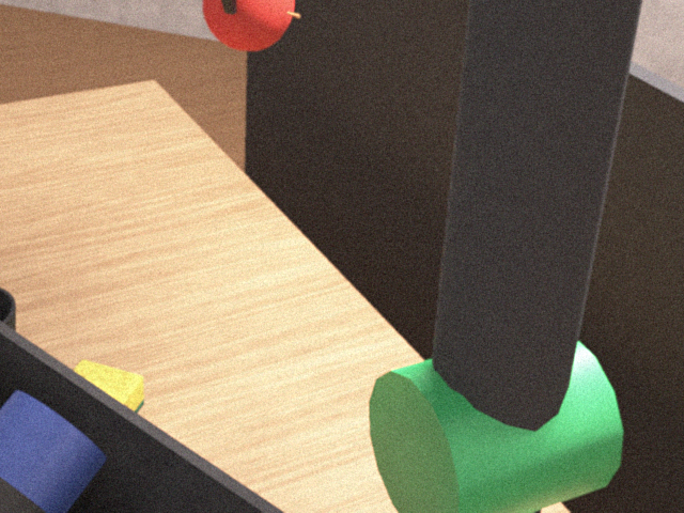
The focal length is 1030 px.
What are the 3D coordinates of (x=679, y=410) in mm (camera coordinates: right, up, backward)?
(286, -131, -882)

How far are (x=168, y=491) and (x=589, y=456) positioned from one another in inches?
9.72

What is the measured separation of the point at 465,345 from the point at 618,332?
1.347ft

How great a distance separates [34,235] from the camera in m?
1.071

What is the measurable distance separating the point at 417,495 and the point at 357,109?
71.5cm

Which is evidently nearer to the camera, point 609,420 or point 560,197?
point 560,197

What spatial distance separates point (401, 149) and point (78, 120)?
1.399 ft

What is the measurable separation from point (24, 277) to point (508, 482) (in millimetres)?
605

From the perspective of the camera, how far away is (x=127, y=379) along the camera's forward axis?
0.843 meters

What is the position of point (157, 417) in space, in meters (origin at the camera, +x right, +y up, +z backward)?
(-0.154, -0.134, -0.854)

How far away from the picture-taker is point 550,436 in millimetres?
582

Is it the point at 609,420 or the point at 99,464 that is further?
the point at 609,420

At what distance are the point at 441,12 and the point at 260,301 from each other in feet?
1.141

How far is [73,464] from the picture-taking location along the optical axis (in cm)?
51.1

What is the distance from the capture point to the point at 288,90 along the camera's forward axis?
1.397 meters

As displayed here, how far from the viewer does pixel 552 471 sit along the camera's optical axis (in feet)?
1.920

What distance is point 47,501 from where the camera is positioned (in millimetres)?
503

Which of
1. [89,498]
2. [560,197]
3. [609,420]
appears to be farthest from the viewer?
[89,498]

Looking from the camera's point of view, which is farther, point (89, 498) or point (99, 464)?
point (89, 498)

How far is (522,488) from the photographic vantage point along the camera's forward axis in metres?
0.579

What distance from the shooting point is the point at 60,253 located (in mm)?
1046

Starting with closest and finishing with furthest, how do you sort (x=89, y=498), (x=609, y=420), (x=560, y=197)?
1. (x=560, y=197)
2. (x=609, y=420)
3. (x=89, y=498)

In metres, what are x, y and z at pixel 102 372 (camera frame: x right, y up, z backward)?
(-0.200, -0.097, -0.848)
